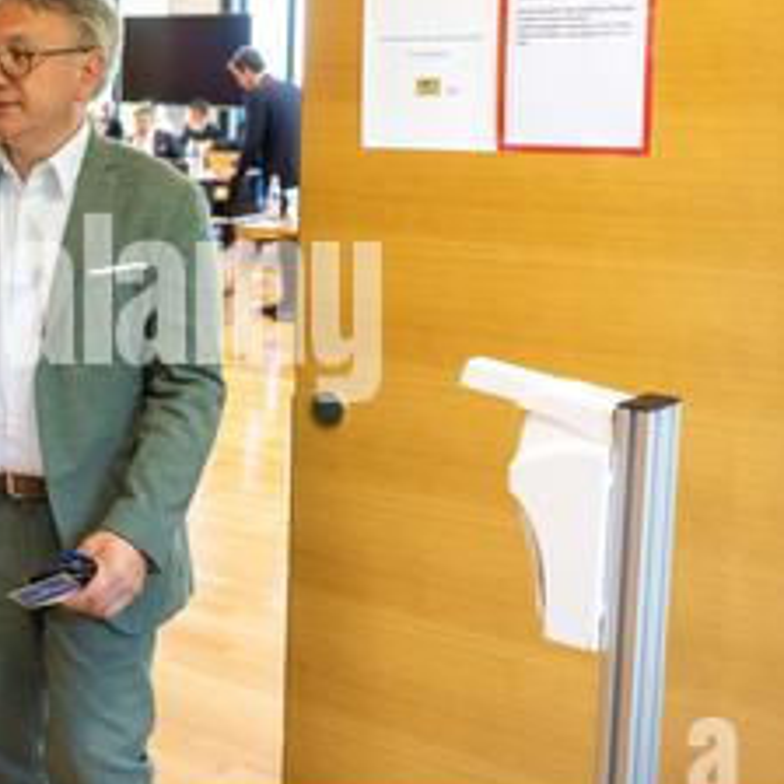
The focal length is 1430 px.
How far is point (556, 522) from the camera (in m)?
1.026
